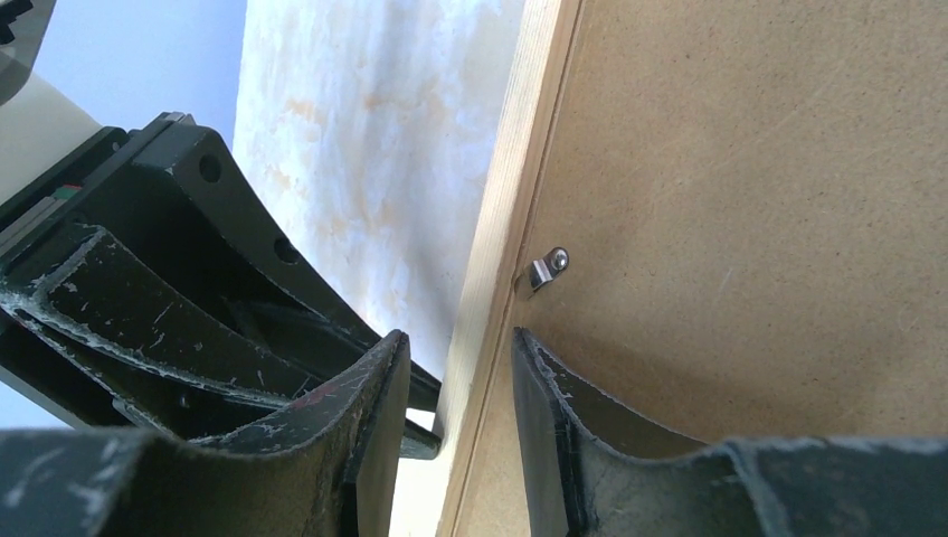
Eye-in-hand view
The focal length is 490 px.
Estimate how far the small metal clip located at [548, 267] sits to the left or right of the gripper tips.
right: 1.0 inches
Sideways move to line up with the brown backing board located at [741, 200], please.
right: 2.5 inches
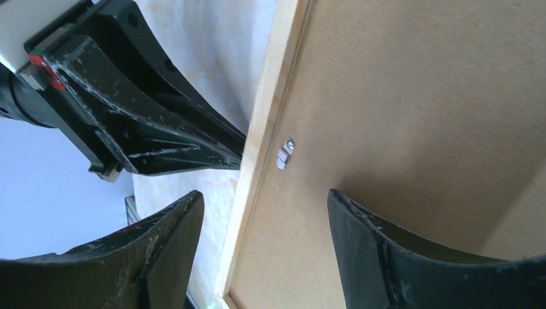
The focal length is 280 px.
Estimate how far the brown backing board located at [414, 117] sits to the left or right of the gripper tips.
right: 2.5 inches
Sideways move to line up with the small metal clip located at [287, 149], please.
right: 0.5 inches
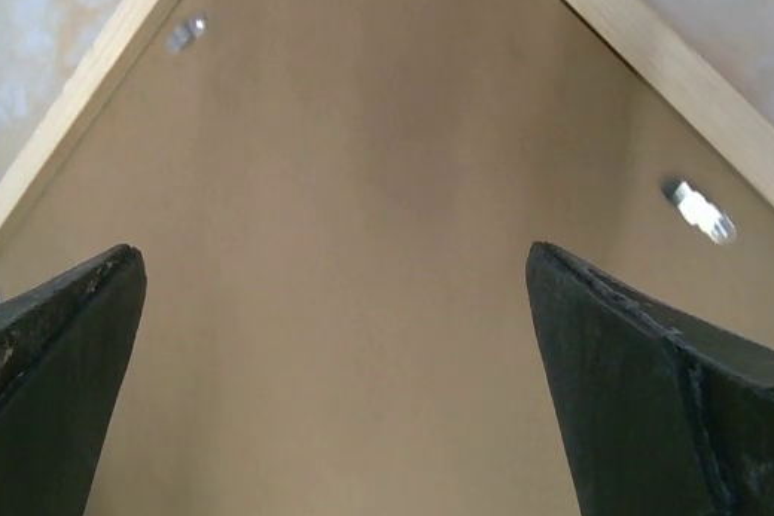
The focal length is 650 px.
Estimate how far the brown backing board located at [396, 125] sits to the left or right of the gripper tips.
right: 0.8 inches
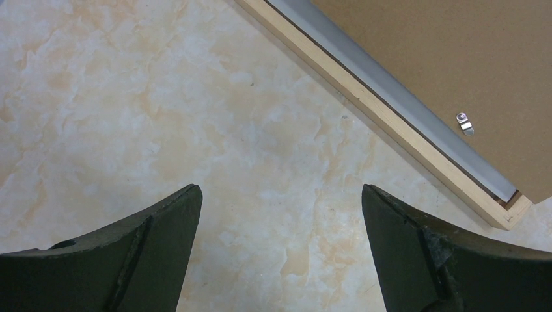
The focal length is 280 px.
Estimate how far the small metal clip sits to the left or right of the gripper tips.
right: 6.9 inches
